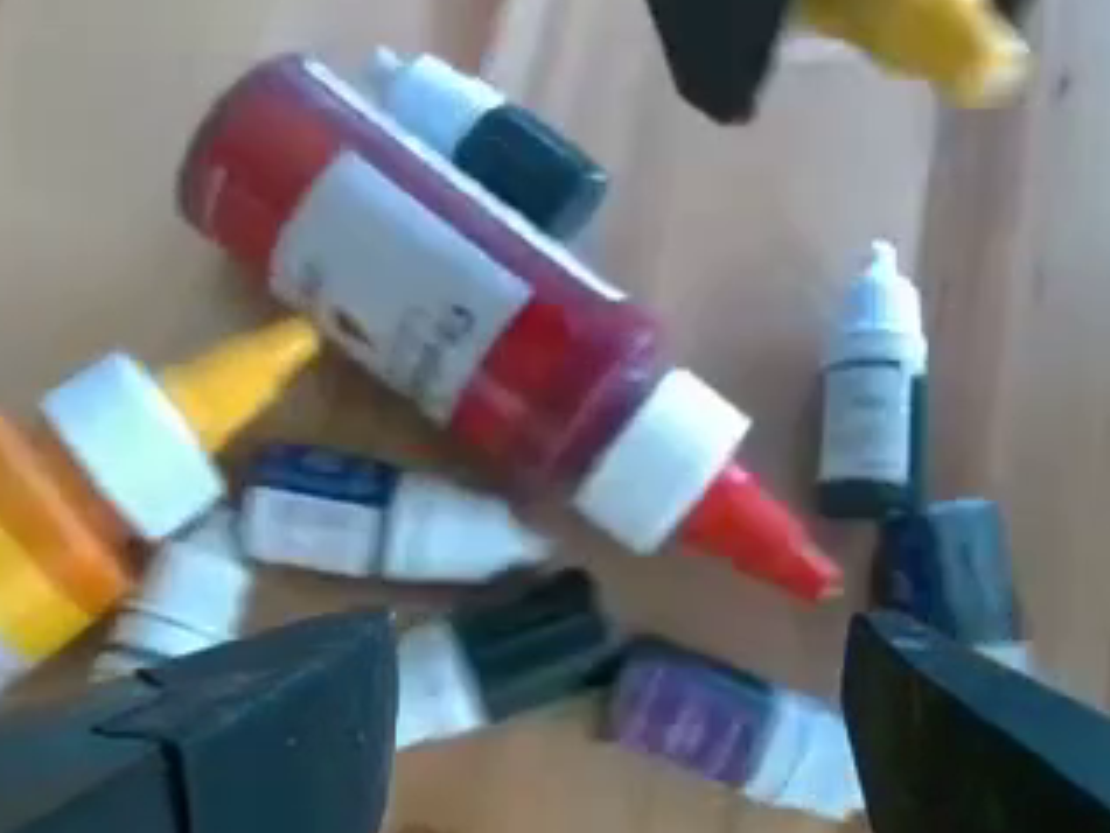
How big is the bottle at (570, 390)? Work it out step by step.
Real span ≈ 12.0 cm
Endpoints: (212, 115), (831, 591)
Span in the image = √((831 - 212)² + (591 - 115)²) = 781 px
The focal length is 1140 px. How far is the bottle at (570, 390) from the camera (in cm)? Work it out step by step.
Distance from the camera = focal length × real span / span in the image = 1140 × 12.0 / 781 = 17.5 cm
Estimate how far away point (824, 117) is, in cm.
22.3
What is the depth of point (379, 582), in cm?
18.9
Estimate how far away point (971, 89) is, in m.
0.105
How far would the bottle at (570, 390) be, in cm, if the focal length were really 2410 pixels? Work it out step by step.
Distance from the camera = focal length × real span / span in the image = 2410 × 12.0 / 781 = 37.0 cm
